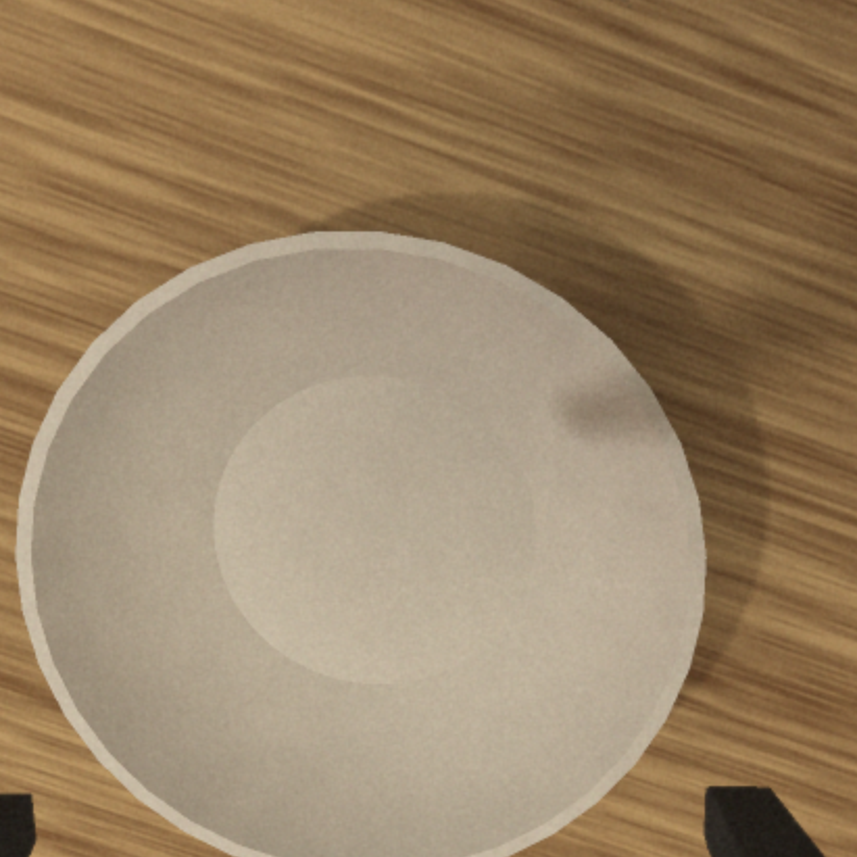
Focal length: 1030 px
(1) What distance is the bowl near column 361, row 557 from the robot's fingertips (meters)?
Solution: It measures 0.132m.
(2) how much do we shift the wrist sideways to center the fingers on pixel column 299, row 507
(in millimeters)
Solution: 27mm left, approximately.
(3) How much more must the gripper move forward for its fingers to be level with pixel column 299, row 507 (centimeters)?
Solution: About 13.1cm.
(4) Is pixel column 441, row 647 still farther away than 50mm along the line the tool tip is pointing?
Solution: Yes.
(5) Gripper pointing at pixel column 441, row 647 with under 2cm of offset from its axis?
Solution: No.
